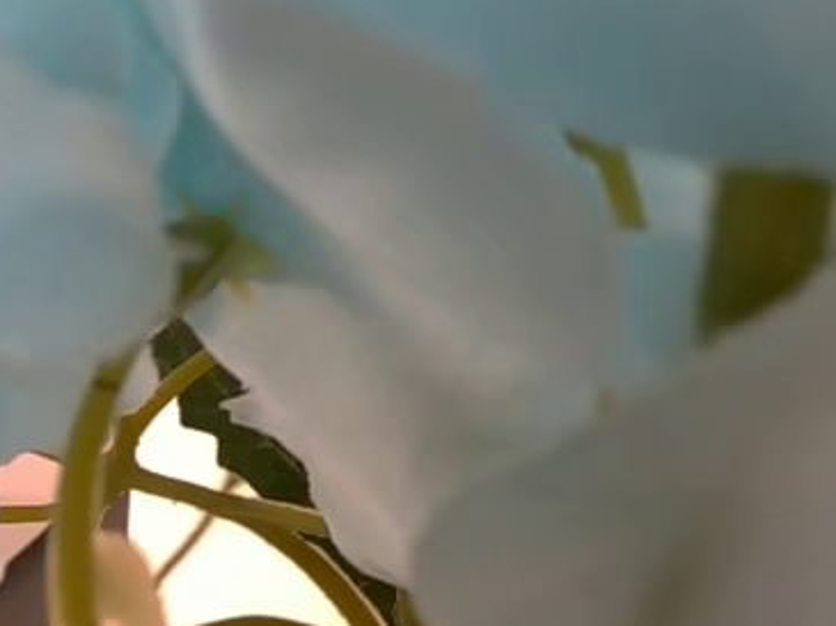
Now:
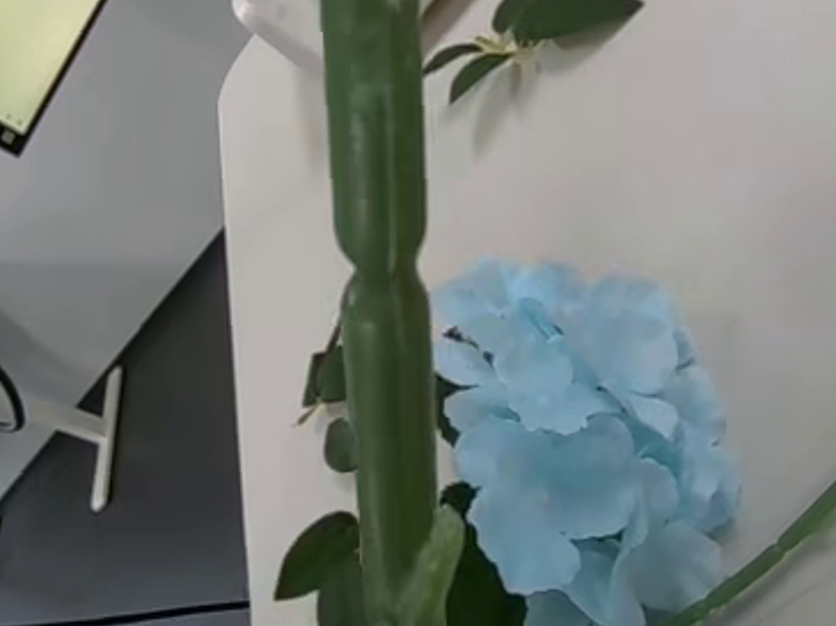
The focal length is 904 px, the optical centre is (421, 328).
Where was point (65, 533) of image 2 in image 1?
out of view
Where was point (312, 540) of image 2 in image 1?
out of view
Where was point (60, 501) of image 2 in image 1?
out of view
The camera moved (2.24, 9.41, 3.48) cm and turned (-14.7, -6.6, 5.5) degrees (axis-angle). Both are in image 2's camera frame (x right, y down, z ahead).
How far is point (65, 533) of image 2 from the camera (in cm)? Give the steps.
Same point in image 1: out of view, so can't triangulate
Depth by eye ≈ 310.5 cm
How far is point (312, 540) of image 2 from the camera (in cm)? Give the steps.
Same point in image 1: out of view, so can't triangulate
Depth by eye ≈ 49.0 cm
